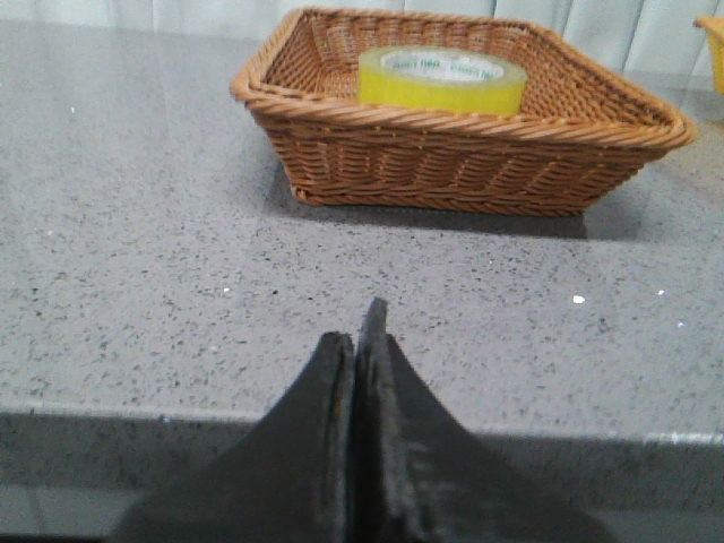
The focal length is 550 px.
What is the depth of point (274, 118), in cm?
27.1
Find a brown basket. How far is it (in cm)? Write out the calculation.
Pixel: (454, 171)
Endpoints: (242, 102), (693, 125)
Apparent span = √((693 - 242)² + (125 - 102)²) = 452 px
True span ≈ 22.7 cm
Distance = focal length · true span / apparent span = 550 · 22.7 / 452 = 27.6 cm
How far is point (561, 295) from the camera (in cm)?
25.7
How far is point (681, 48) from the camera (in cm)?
74.3
